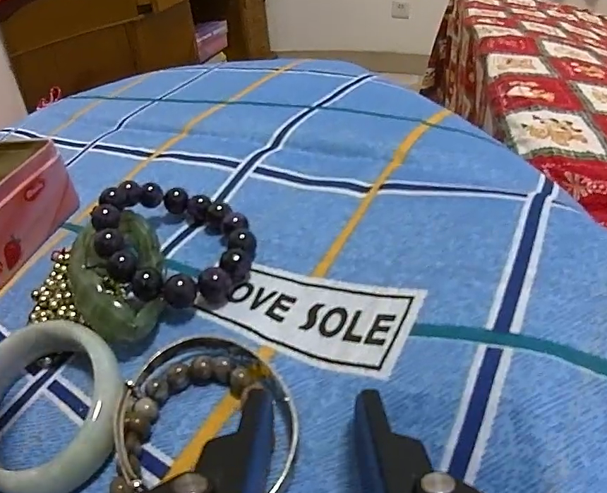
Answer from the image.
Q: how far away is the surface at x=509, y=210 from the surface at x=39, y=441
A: 20.4 centimeters
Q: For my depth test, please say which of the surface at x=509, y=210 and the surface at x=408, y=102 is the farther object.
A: The surface at x=408, y=102
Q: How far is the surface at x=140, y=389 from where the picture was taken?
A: 13.7 centimeters
